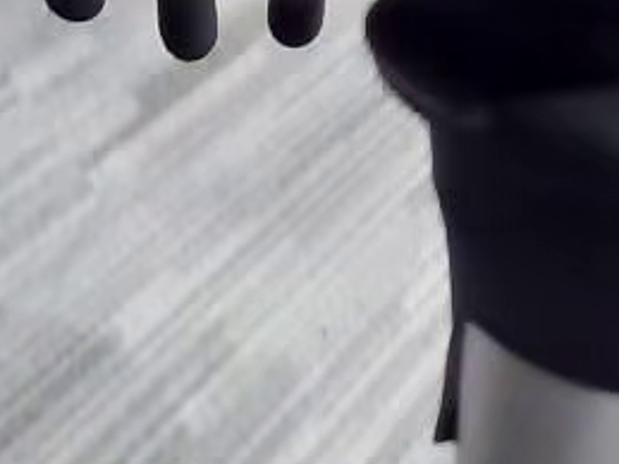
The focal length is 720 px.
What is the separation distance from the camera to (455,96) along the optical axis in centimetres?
7.0

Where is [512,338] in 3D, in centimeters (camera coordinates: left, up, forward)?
(-2.2, -1.1, 8.3)

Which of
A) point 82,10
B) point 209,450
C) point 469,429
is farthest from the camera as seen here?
point 209,450

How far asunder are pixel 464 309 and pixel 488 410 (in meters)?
0.015

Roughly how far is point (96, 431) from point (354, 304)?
278mm

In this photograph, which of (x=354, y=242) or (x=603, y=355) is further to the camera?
(x=354, y=242)

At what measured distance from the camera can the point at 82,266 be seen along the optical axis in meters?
0.619

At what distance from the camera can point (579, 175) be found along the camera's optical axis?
0.219 feet

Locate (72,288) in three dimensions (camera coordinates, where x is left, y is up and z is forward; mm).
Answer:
(202, -47, 615)

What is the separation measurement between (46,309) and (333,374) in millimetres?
293

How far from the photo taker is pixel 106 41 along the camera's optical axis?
0.616m

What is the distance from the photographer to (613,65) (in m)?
0.064

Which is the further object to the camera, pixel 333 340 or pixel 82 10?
pixel 333 340

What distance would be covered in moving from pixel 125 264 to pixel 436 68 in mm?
595

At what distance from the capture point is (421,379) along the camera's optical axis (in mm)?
812

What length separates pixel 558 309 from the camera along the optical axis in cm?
7.6

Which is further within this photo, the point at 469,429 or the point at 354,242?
the point at 354,242

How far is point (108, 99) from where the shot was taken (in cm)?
62.1

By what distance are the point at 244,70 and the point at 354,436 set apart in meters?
0.384

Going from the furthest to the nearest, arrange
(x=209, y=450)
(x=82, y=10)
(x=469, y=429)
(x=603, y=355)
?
1. (x=209, y=450)
2. (x=82, y=10)
3. (x=469, y=429)
4. (x=603, y=355)

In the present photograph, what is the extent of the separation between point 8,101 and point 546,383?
1.897ft

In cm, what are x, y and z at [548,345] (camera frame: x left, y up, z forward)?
(-2.5, -1.2, 8.0)

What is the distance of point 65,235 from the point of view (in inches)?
24.01
